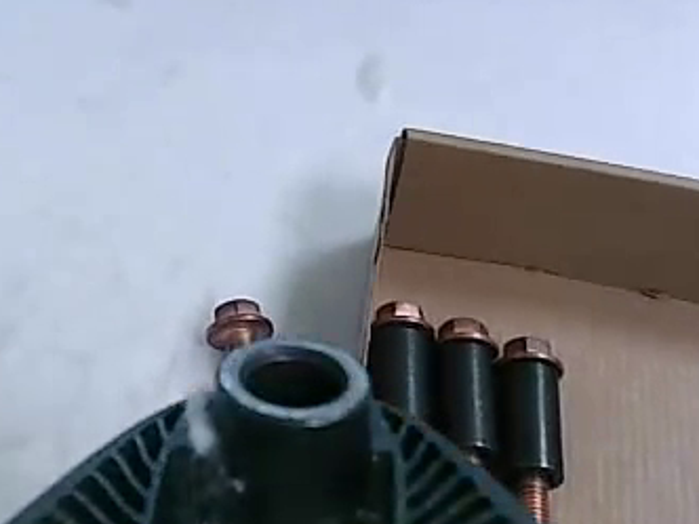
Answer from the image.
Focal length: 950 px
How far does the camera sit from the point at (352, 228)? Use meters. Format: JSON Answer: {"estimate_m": 0.331}
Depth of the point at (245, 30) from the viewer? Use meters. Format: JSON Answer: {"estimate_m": 0.393}
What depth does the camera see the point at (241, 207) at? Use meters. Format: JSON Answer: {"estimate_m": 0.331}
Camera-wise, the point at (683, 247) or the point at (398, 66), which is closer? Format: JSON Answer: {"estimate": "point at (683, 247)"}
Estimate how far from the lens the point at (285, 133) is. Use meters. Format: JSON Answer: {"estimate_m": 0.358}
